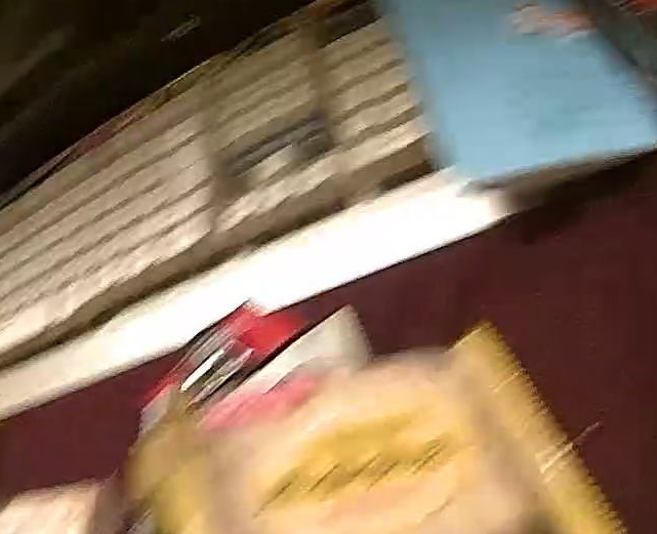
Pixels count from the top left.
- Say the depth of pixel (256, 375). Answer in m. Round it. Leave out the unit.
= 0.21
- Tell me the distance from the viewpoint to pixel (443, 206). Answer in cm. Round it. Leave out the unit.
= 25
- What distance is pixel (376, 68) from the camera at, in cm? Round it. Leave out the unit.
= 29
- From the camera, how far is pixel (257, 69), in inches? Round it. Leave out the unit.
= 13
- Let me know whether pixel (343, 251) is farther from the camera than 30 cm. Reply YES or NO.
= NO
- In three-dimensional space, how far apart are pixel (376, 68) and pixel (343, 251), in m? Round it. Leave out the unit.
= 0.09
